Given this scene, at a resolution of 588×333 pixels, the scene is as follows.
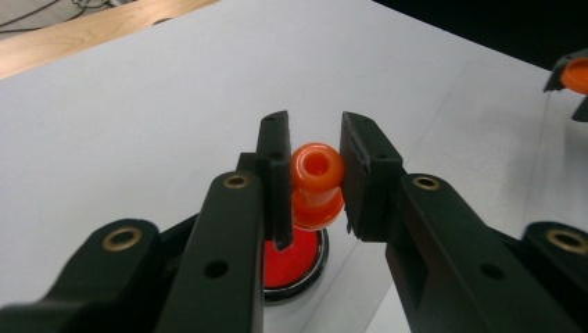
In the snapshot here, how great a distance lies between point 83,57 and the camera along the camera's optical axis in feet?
0.885

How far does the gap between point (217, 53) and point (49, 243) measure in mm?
218

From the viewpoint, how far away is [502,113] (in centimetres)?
30.8

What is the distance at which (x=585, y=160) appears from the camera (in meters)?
0.277

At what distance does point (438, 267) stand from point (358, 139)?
0.137 feet

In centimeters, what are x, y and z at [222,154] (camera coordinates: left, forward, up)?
(5.3, 22.2, 0.9)

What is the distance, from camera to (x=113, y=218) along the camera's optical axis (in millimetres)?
178

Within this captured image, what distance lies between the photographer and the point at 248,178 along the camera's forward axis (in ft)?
0.244

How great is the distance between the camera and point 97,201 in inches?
7.24

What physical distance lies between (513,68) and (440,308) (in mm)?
431

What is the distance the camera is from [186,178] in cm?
20.4

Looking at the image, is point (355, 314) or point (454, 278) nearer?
point (454, 278)

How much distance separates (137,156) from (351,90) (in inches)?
7.80

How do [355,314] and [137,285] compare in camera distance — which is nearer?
[137,285]

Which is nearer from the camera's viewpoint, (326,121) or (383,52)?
(326,121)

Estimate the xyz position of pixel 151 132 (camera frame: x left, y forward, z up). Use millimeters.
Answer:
(107, 225, 26)

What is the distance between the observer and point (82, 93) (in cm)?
24.0

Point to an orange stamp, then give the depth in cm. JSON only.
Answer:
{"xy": [316, 183], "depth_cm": 9.6}
